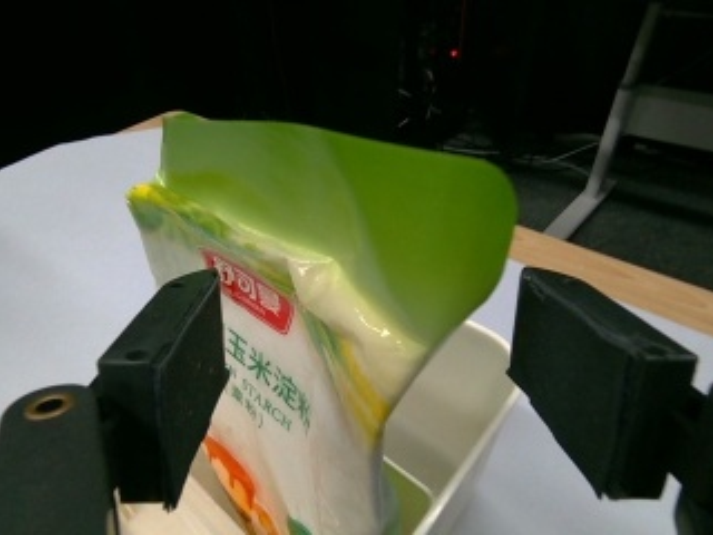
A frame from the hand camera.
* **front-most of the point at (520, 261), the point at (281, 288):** The point at (281, 288)
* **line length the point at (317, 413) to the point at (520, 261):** 329 millimetres
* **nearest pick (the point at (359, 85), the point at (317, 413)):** The point at (317, 413)
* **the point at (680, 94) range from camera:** 1436 millimetres
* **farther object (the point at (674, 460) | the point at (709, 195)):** The point at (709, 195)
